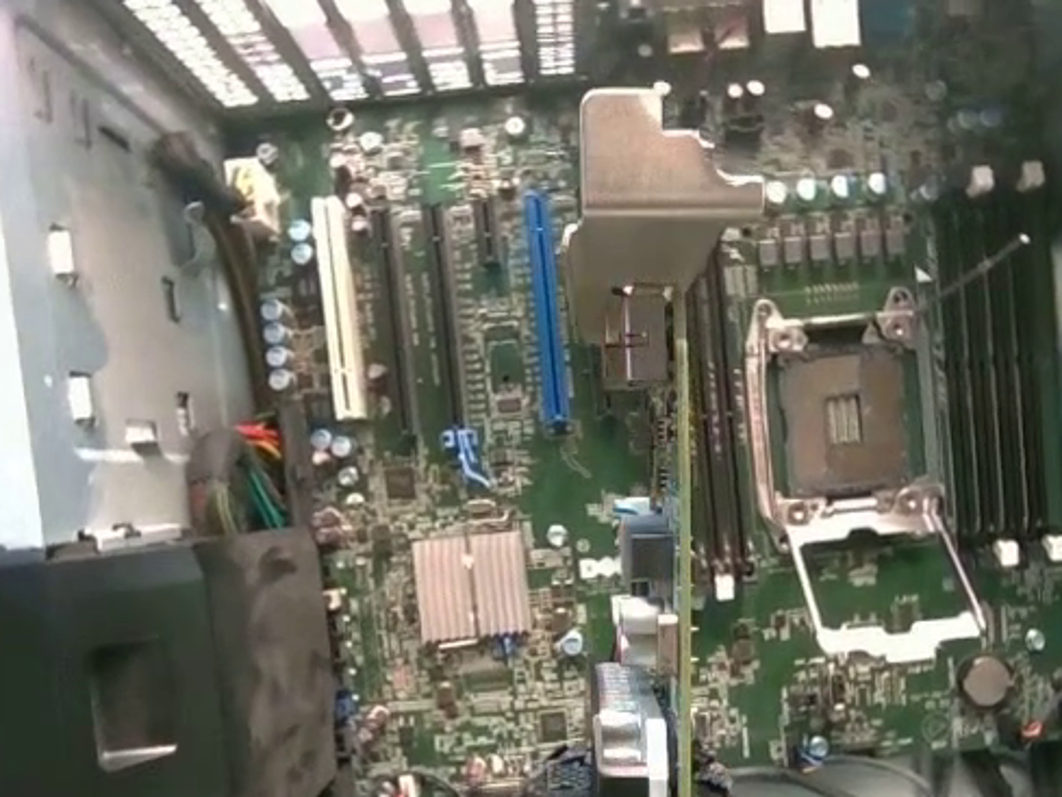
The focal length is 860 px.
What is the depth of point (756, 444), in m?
0.348
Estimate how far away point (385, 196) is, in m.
0.343
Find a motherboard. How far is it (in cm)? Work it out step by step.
Position in the image: (871, 322)
Endpoints: (308, 439), (1054, 374)
Size in the image = sqrt((1054 - 308)^2 + (439 - 374)^2) = 749 px
Real size: about 30.4 cm
Distance from the camera = focal length * real size / size in the image = 860 * 30.4 / 749 = 34.9 cm
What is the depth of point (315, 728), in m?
0.309
